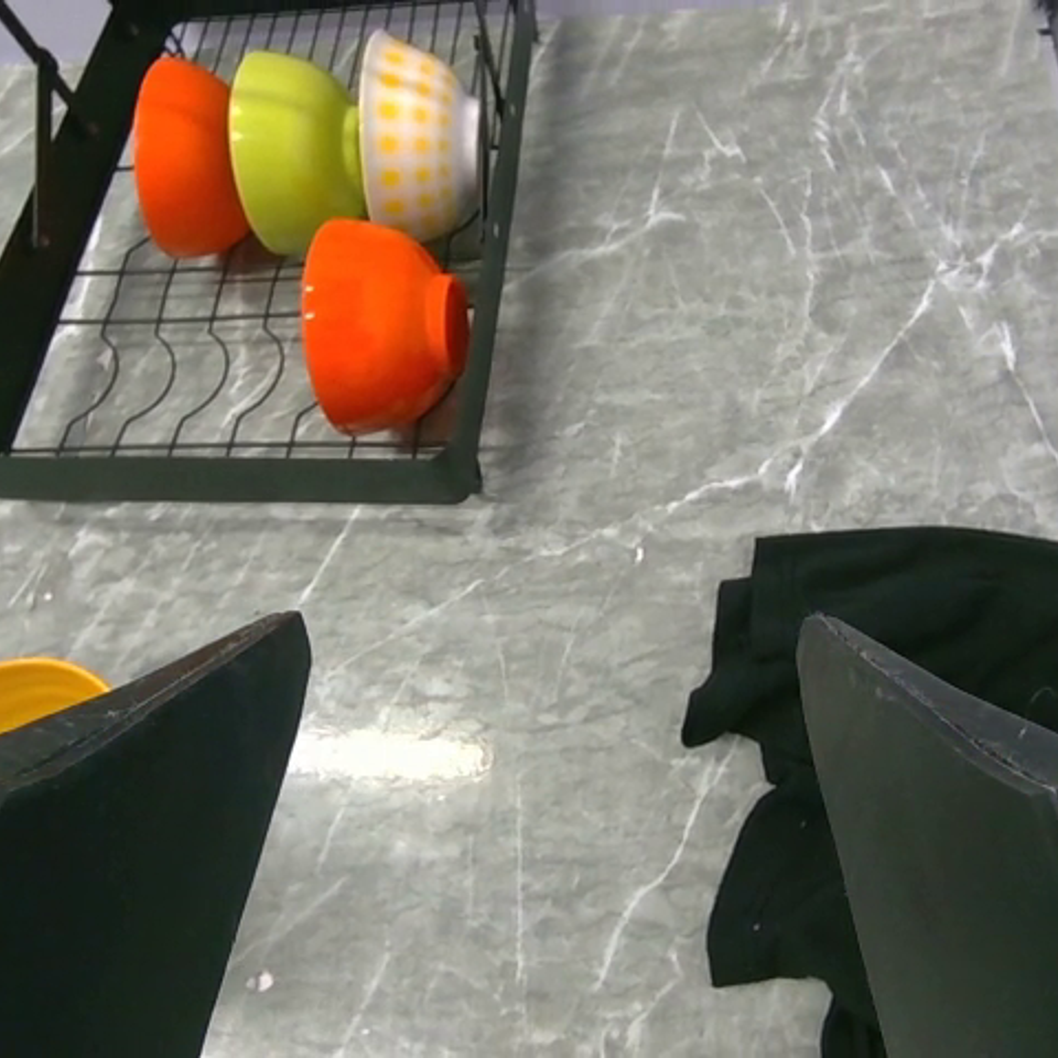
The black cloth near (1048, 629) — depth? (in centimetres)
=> 38cm
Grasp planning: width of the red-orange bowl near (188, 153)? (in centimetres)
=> 5cm
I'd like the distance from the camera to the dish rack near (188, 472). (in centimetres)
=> 43cm
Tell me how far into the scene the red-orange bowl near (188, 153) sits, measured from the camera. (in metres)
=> 0.47m
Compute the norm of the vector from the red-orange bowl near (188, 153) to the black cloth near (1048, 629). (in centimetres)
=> 50cm
